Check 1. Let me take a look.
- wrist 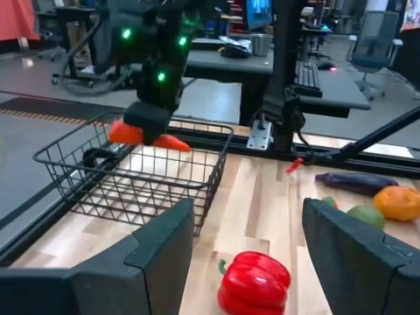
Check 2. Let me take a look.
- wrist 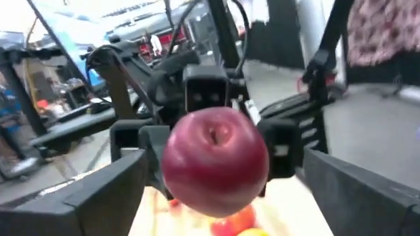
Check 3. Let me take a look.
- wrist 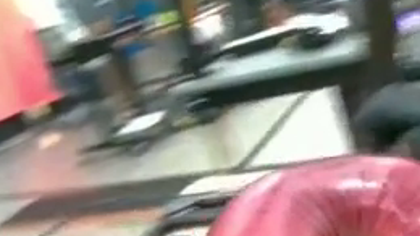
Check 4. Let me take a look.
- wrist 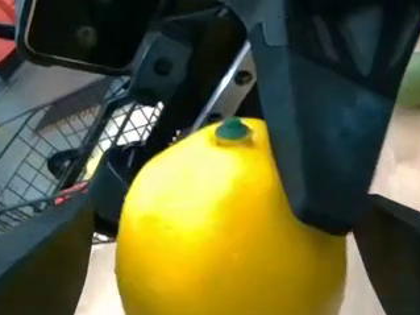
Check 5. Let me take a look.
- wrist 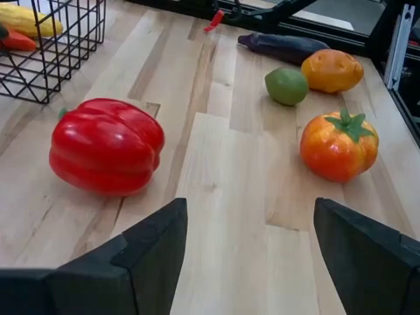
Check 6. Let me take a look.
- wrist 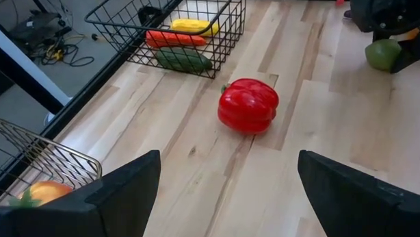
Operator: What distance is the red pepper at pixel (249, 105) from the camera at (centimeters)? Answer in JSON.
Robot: {"result_cm": 30.6}
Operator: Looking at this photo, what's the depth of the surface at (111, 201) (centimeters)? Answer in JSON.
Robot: {"result_cm": 6.4}
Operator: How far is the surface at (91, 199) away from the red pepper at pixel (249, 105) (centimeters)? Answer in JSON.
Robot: {"result_cm": 26.3}
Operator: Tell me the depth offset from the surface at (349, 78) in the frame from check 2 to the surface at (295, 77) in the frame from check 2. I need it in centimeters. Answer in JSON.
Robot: {"result_cm": 102.8}
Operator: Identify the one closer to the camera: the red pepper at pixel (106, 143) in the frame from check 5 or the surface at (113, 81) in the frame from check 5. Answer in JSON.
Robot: {"result": "red pepper at pixel (106, 143) in the frame from check 5"}
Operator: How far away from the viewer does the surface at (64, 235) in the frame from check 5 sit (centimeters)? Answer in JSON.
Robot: {"result_cm": 23.2}
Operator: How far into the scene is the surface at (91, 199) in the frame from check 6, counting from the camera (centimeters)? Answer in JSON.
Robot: {"result_cm": 6.1}
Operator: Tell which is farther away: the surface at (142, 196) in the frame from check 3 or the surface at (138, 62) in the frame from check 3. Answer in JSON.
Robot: {"result": "surface at (138, 62) in the frame from check 3"}
